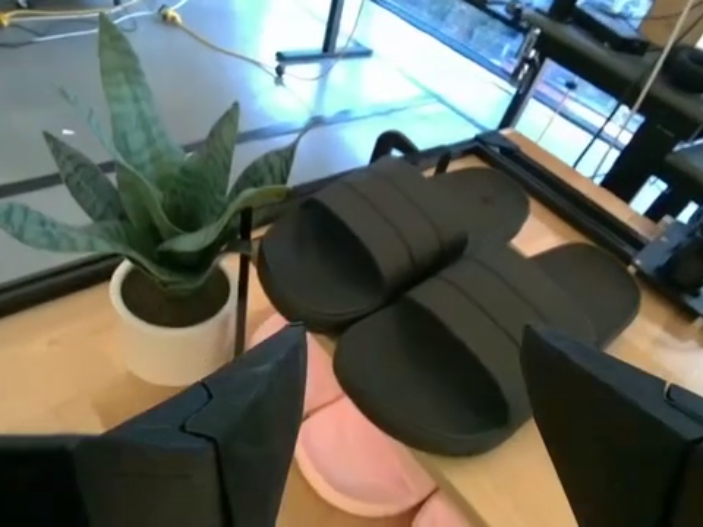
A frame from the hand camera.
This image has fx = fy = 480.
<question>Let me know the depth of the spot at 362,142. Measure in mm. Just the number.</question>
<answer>2631</answer>
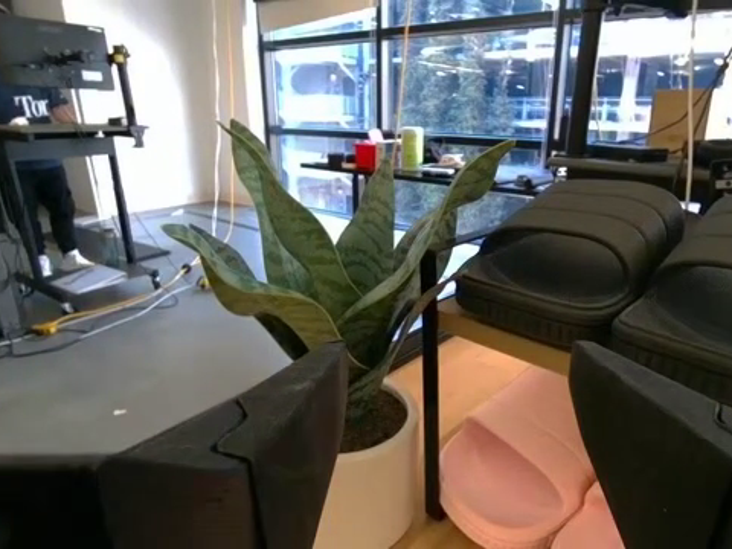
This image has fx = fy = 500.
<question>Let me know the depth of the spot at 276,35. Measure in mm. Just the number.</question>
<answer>4728</answer>
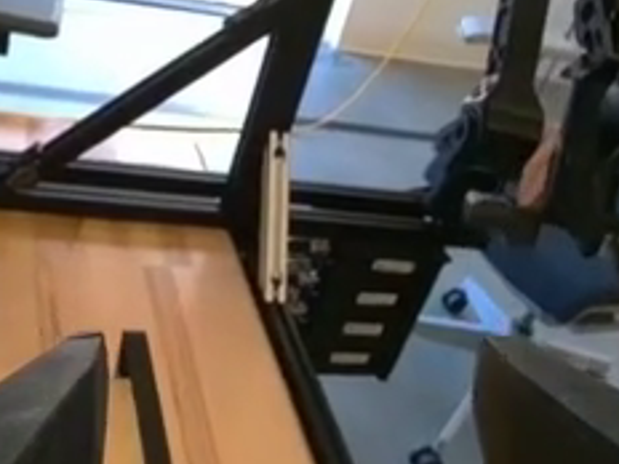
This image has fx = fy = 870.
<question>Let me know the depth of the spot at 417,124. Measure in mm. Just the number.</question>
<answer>3524</answer>
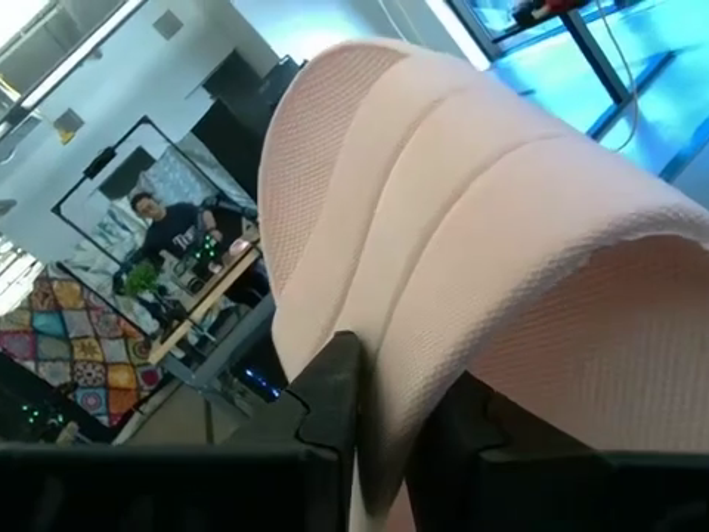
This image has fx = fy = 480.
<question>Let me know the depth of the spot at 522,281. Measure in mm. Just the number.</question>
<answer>77</answer>
